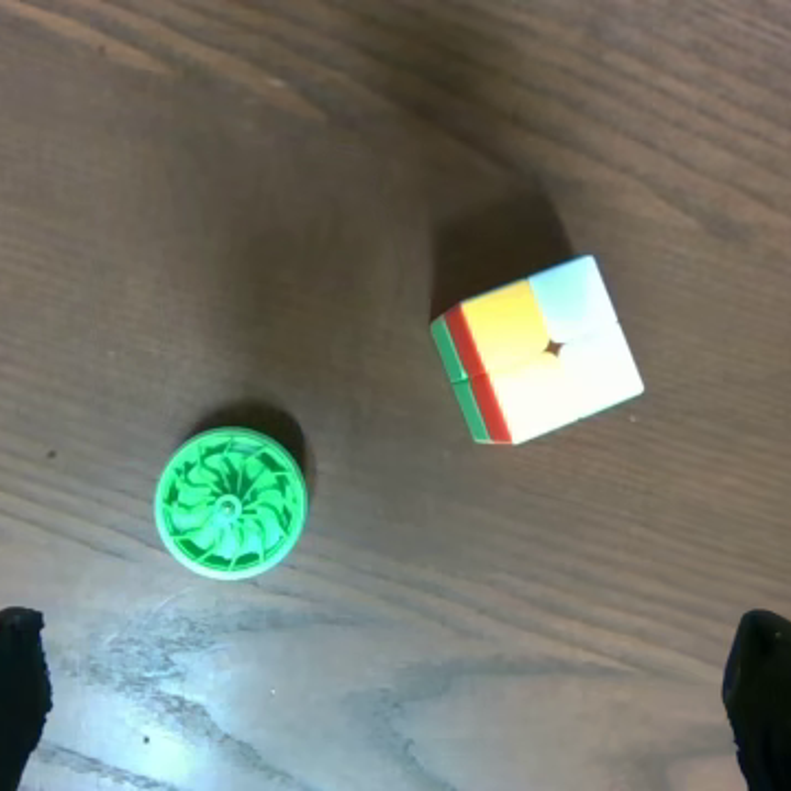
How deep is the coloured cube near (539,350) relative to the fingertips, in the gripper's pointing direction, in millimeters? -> 144
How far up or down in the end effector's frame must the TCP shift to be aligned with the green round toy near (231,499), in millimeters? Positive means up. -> -65
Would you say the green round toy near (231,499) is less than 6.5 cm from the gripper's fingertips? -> No.
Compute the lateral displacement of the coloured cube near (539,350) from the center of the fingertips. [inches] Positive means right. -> +2.1
